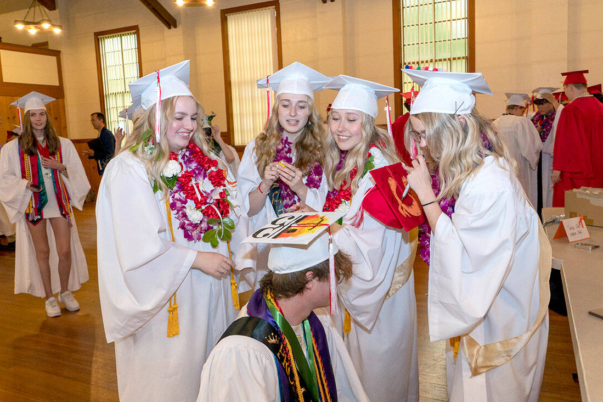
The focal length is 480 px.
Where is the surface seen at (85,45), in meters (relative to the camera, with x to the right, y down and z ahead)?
(-5.44, -3.90, 11.92)

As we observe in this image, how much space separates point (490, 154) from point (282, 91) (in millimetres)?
1283

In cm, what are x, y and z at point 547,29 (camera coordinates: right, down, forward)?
(384, -268, 748)

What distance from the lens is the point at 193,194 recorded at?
7.21ft

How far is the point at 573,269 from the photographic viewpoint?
2.31m

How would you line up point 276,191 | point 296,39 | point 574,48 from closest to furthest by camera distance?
1. point 276,191
2. point 574,48
3. point 296,39

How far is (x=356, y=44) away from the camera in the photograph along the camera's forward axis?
901 centimetres

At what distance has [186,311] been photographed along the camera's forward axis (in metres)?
2.11

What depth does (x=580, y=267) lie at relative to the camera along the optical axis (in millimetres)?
2331

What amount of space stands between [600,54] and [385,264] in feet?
23.5

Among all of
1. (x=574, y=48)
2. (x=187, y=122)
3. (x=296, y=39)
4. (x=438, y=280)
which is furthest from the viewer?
(x=296, y=39)

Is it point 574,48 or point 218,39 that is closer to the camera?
point 574,48

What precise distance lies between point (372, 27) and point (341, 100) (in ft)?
23.1

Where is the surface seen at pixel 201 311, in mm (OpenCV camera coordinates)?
(-448, 490, 2147)

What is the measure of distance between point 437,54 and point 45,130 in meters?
6.66

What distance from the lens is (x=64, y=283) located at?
437 centimetres

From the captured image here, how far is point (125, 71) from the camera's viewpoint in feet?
38.1

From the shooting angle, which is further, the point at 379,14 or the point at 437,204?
the point at 379,14

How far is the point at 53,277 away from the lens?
4.58 meters

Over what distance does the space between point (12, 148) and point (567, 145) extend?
5.61 meters

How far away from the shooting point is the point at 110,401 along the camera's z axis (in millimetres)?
2963

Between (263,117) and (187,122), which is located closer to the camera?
(187,122)

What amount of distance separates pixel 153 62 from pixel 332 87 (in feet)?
30.9
